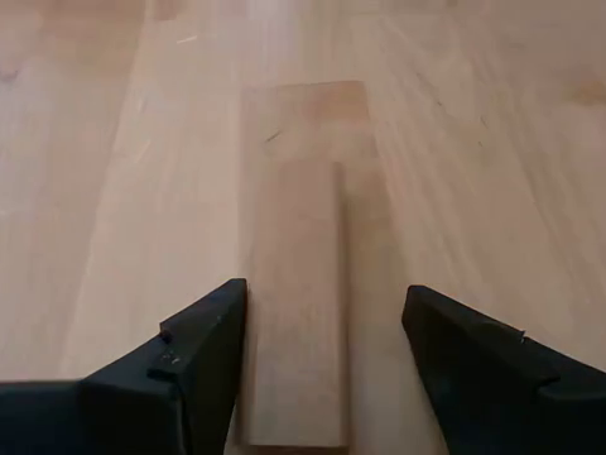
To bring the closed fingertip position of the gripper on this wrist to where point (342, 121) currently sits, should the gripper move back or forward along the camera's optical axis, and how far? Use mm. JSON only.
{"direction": "forward", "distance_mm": 39}

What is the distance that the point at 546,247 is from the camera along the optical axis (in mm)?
120

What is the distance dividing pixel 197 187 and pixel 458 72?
0.111 m

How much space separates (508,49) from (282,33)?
95mm

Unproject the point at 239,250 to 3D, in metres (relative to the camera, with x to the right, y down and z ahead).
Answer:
(-0.019, 0.007, 0.121)

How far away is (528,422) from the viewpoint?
60 millimetres

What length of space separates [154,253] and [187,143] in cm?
4.4

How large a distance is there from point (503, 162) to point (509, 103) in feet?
0.101

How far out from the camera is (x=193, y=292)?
0.114 m

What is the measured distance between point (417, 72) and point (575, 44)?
7.0 cm

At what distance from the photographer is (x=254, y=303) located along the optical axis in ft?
0.339

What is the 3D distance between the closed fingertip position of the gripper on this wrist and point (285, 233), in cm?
2.4

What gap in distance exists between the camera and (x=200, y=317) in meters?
0.080

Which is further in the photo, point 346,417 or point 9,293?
point 9,293

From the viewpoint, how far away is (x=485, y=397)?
0.071 metres

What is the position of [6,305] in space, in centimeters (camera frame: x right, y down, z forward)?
(-8.3, 2.2, 11.3)

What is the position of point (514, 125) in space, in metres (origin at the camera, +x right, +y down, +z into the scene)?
(0.076, -0.036, 0.146)

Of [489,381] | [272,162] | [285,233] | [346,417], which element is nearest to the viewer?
[489,381]

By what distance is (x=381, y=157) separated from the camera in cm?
13.9

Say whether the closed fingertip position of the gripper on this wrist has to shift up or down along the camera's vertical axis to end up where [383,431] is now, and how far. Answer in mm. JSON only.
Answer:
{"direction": "down", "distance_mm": 27}

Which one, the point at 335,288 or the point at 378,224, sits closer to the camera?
the point at 335,288

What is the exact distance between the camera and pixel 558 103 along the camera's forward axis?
15.2 cm

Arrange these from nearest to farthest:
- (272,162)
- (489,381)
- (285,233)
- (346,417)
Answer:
1. (489,381)
2. (346,417)
3. (285,233)
4. (272,162)

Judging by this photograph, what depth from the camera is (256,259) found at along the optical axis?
111 millimetres

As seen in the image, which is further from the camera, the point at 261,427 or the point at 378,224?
the point at 378,224

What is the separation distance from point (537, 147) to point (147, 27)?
16.9 centimetres

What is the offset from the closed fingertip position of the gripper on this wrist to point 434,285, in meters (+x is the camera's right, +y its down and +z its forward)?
(0.027, -0.004, 0.004)
